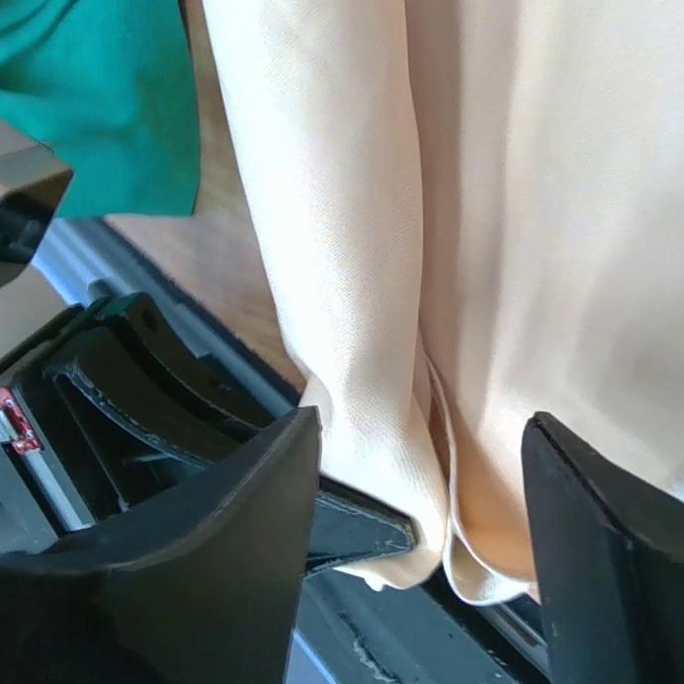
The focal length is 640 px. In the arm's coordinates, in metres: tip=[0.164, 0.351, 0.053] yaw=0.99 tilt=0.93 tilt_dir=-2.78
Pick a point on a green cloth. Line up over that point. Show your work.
Green cloth: pixel (69, 67)
Spot straight below the gripper: (529, 376)
Error right in the picture ≈ -0.190 m
Error up in the picture ≈ 0.083 m
Picture right, in the arm's axes = (cos(yaw), sin(yaw)) = (cos(0.99), sin(0.99)) = (0.549, 0.836)
Picture up, in the arm's axes = (-sin(yaw), cos(yaw)) = (-0.836, 0.549)
Move = error right · picture right + error up · picture up = -0.190 · (0.549, 0.836) + 0.083 · (-0.836, 0.549) = (-0.174, -0.113) m
New position = tip + move = (0.164, 0.351) + (-0.174, -0.113) = (-0.010, 0.238) m
Length of the move = √((-0.174)² + (-0.113)²) = 0.207 m
Lined up before moving (within 0.02 m)? 0.207 ≥ 0.02, so no
